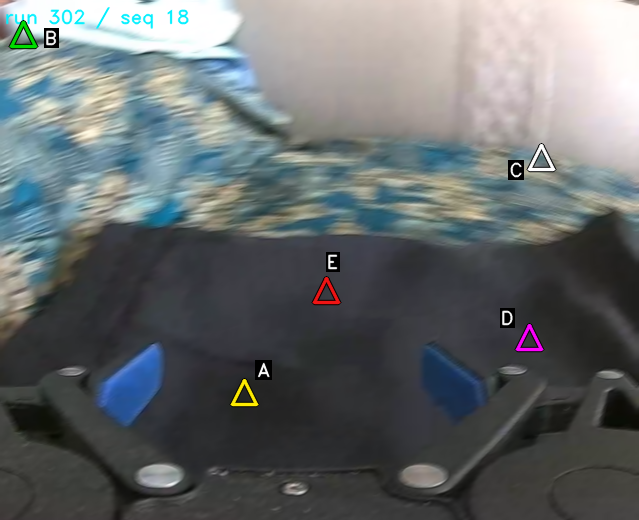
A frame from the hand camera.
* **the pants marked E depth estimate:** 252 mm
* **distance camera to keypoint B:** 407 mm
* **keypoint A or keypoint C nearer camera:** Keypoint A
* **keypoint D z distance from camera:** 226 mm
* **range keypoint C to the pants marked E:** 365 mm
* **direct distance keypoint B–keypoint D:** 598 mm
